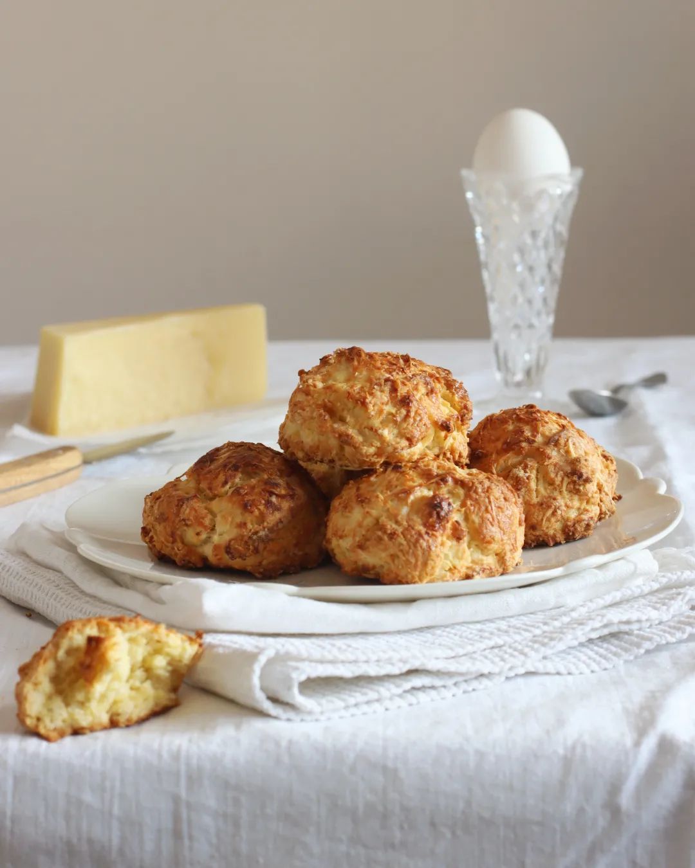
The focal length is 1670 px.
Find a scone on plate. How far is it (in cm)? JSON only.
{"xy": [425, 524], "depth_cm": 59.5}
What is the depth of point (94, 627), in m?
0.545
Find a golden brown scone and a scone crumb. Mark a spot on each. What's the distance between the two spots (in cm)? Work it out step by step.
Golden brown scone: pixel (375, 412), depth ≈ 62.5 cm
Scone crumb: pixel (103, 675), depth ≈ 53.7 cm
Difference in the image plane ≈ 12.4 cm
Depth difference = 62.5 − 53.7 = 8.8 cm
Straight-line distance = √(difference in the image plane² + depth difference²) = √(12.4² + 8.8²) = 15.2 cm
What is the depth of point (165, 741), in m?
0.531
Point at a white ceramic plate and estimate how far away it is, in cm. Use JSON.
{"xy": [608, 541], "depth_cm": 64.7}
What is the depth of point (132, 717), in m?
0.542
